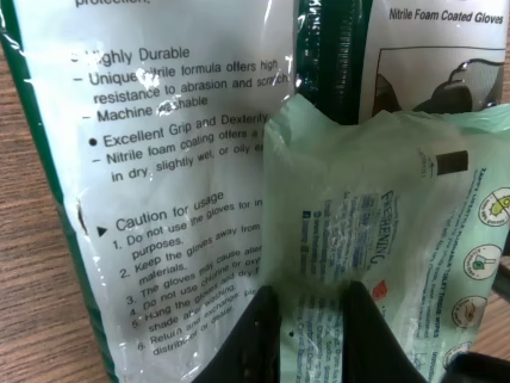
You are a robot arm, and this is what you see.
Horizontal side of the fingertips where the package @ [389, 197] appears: right
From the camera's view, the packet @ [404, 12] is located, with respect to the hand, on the right.
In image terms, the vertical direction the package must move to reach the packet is up.
